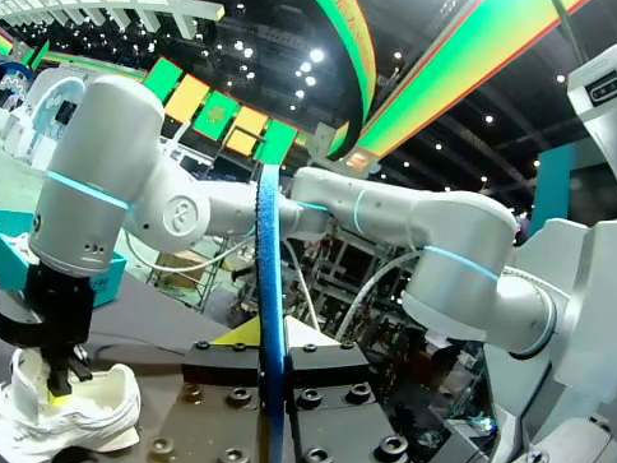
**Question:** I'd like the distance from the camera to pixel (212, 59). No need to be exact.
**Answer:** ~5.7 m

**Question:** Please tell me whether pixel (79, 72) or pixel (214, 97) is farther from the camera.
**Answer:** Pixel (214, 97)

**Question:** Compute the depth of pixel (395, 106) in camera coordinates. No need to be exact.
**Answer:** ~4.7 m

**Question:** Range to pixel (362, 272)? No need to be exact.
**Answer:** ~2.3 m

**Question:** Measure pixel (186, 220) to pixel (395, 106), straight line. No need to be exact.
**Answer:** ~5.4 m

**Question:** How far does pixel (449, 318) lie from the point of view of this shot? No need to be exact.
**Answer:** ~0.3 m

